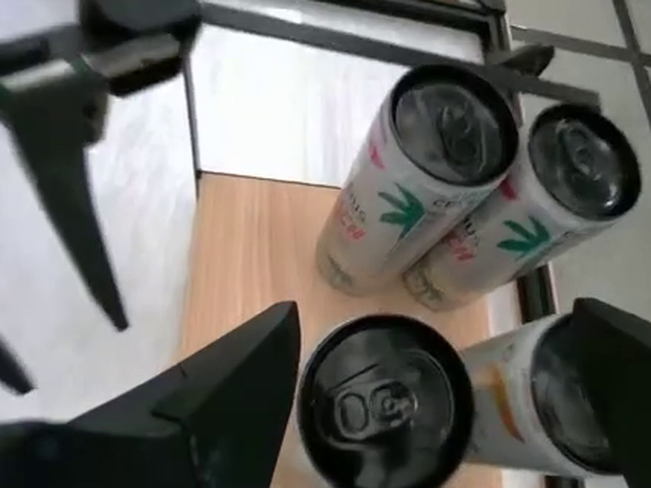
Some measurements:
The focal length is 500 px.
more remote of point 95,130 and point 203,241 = Point 203,241
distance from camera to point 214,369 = 7.4 cm
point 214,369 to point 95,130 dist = 12.8 cm
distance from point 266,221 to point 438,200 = 16.1 cm
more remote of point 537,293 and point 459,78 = Point 537,293
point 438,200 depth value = 18.0 cm
